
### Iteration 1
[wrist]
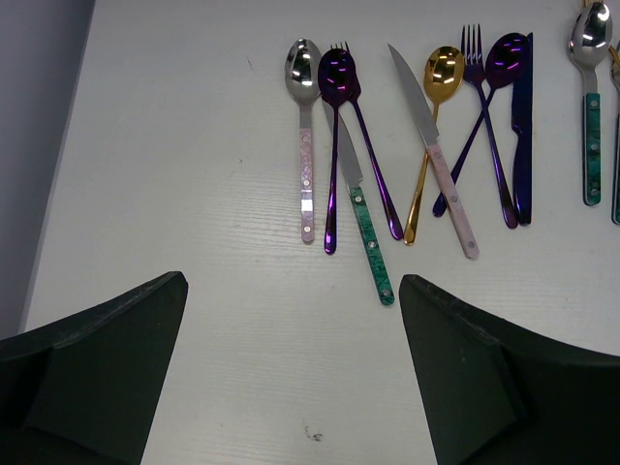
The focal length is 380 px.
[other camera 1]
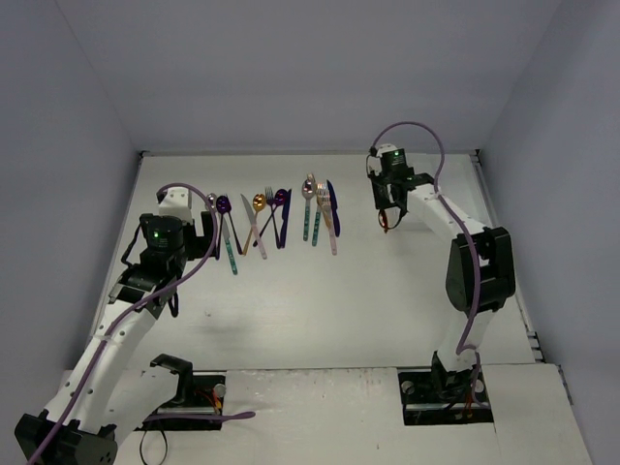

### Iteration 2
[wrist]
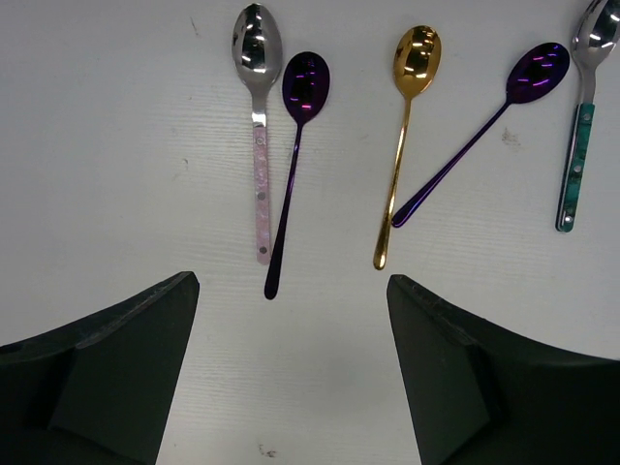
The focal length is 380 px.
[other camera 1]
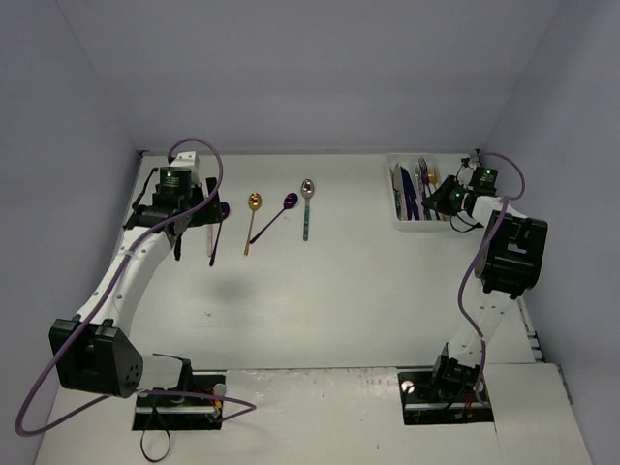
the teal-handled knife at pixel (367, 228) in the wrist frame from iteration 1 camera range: 35.7 cm
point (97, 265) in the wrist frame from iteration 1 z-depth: 37.0 cm
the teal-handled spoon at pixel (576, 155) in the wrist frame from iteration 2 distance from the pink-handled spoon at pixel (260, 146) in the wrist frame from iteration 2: 28.0 cm
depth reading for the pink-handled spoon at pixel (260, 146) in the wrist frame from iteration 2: 31.8 cm
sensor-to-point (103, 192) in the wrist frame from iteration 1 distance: 38.8 cm
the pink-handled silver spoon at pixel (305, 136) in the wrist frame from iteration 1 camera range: 38.2 cm
